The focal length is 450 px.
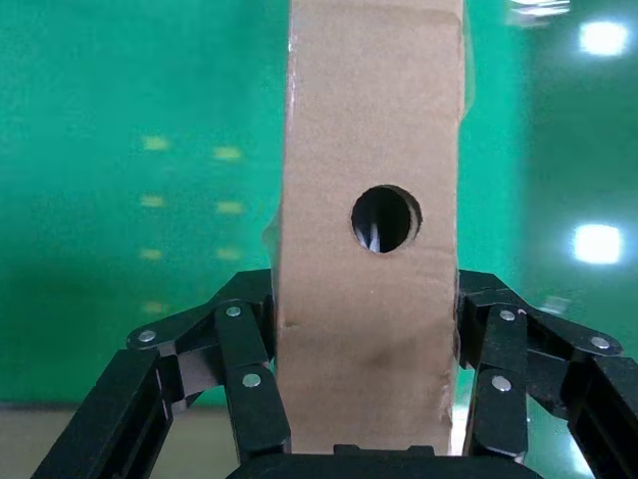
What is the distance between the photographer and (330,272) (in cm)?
12.0

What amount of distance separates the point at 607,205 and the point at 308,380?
2.059 feet

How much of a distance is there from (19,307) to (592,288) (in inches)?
26.90

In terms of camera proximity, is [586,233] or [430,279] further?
[586,233]

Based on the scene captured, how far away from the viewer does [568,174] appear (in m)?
0.588

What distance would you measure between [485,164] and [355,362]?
509mm

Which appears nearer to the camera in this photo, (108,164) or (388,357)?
(388,357)

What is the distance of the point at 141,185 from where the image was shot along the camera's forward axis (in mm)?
484

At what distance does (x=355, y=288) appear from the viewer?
120 millimetres

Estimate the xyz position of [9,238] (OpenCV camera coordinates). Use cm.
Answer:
(-31.5, -0.1, 46.4)

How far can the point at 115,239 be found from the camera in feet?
1.563

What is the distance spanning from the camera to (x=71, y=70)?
0.488 meters

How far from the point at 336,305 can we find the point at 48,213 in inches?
17.85

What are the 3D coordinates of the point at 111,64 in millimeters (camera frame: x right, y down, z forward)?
(-226, -191, 494)

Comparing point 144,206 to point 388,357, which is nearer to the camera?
point 388,357

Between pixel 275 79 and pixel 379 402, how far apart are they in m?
0.469

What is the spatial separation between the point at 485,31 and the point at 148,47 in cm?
42.5

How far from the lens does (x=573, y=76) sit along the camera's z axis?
0.604 meters

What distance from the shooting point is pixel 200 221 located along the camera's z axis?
490 mm

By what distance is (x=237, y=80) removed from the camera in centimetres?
51.5

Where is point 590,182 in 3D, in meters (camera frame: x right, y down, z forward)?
(0.373, -0.078, 0.594)
